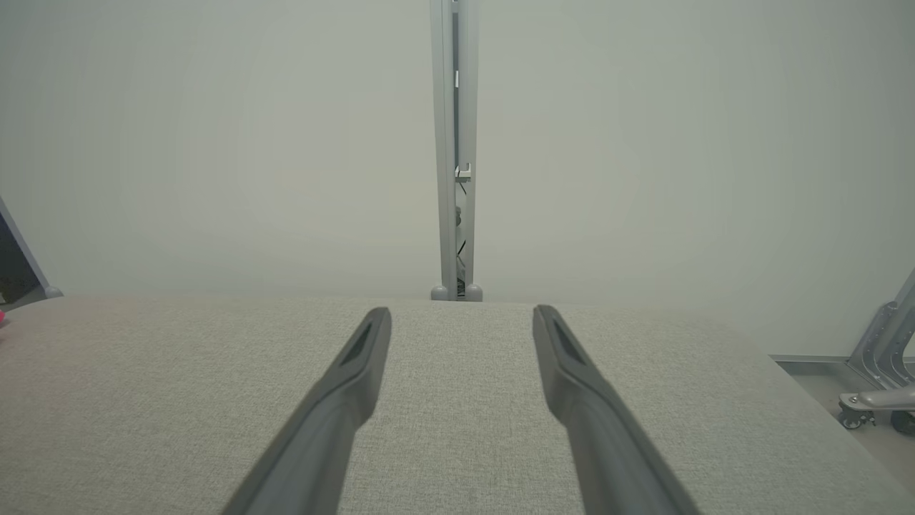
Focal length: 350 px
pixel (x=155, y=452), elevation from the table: 0.000 m
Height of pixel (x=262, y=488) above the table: 0.170 m
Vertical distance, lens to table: 0.222 m
